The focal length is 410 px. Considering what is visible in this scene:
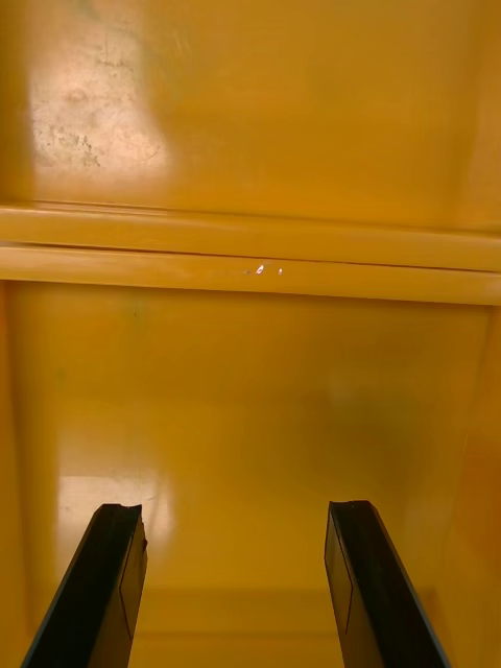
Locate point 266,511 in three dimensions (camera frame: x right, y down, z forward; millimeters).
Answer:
(18, 130, 283)

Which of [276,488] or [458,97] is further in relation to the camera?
[276,488]

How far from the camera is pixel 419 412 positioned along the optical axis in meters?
0.271

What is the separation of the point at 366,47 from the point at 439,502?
294mm

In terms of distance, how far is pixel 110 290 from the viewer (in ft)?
0.804

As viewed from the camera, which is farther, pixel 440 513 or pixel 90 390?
pixel 440 513

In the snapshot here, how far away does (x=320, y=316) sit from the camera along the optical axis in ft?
0.831

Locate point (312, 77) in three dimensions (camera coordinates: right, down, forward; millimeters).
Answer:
(40, -135, 223)

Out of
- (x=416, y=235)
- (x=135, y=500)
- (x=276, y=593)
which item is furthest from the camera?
(x=276, y=593)

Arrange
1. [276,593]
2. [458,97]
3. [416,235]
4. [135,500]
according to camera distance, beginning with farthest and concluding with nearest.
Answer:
[276,593] > [135,500] > [458,97] > [416,235]

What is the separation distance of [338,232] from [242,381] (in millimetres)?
119

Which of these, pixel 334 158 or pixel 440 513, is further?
pixel 440 513

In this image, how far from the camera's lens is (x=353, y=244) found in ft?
0.595

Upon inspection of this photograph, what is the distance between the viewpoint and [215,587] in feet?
0.971

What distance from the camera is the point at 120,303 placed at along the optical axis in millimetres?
247

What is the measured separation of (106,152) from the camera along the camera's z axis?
0.748 feet

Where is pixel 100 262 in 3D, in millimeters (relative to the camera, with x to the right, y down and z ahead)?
(-61, -27, 180)

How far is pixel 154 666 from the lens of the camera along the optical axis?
29.8cm

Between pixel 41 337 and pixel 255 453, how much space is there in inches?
6.09

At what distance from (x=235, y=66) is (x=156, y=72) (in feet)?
0.141

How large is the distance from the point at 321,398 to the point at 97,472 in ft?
0.514

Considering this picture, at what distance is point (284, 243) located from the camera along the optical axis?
7.11 inches

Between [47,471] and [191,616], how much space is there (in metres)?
0.154
